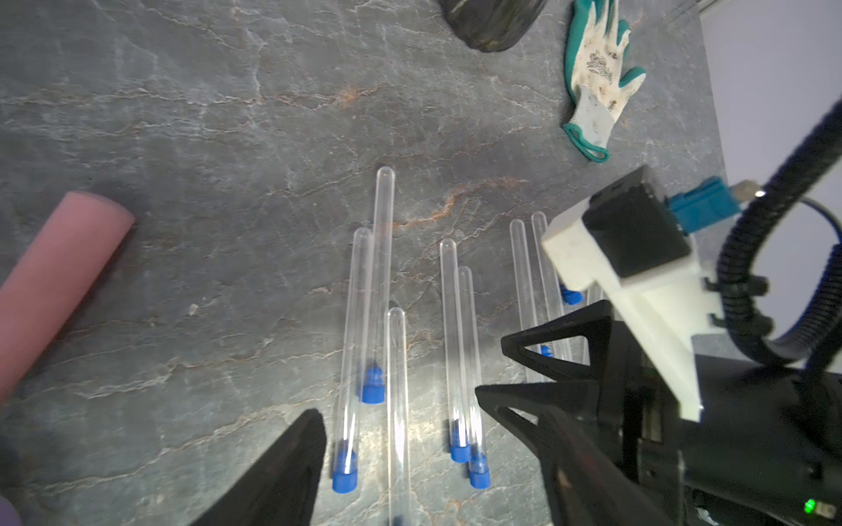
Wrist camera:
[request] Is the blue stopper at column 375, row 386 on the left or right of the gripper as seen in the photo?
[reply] From what I can see, left.
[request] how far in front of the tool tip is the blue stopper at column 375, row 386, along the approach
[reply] Roughly 0.081 m ahead of the tips.
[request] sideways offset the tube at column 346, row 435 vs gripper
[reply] Roughly 0.052 m left.
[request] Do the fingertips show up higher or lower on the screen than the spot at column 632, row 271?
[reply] In the photo, the fingertips appear lower than the spot at column 632, row 271.
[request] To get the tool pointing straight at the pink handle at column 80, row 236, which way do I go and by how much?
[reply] Jog 0.162 m left and 0.035 m up.
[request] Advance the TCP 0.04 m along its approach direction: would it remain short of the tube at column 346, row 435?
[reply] yes
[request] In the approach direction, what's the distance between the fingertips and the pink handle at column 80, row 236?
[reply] Still 0.066 m.
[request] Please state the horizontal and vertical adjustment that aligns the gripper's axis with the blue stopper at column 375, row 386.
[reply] Go 0.033 m left and 0.076 m down.
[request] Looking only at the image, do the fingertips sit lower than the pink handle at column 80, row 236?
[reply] Yes.
